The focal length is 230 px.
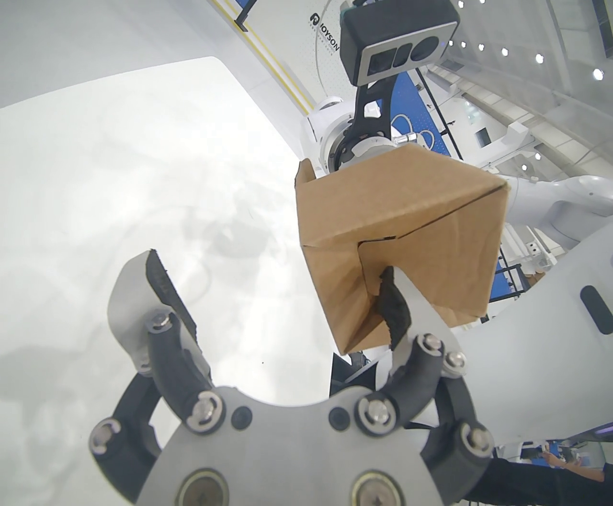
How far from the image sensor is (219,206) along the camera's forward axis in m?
0.386

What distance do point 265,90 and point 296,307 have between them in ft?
8.079

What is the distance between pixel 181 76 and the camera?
0.425 m

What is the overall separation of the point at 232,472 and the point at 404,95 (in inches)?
127.85

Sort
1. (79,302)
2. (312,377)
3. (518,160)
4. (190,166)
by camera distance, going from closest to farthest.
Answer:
(79,302) → (190,166) → (312,377) → (518,160)

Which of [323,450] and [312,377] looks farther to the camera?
[312,377]

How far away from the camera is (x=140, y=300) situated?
0.259 ft

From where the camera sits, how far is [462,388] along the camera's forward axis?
0.074 metres

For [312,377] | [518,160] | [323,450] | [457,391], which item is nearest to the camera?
[323,450]

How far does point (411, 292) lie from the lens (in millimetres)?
102

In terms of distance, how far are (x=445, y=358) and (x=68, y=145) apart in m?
0.386

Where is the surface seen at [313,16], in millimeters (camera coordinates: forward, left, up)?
(2159, -214, 2433)

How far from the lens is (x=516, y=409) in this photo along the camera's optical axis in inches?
12.91

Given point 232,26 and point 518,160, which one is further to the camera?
point 518,160

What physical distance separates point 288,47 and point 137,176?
3.056m

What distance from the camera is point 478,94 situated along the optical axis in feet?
14.700

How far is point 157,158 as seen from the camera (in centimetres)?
32.8

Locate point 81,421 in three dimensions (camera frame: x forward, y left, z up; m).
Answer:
(0.174, 0.178, -0.139)

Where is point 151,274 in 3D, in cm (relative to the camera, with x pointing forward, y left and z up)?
(9.0, 5.7, -0.7)

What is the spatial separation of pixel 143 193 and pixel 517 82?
6704 mm

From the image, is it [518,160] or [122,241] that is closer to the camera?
[122,241]

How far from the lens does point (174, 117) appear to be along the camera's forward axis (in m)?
0.378

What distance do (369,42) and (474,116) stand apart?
6.264 m
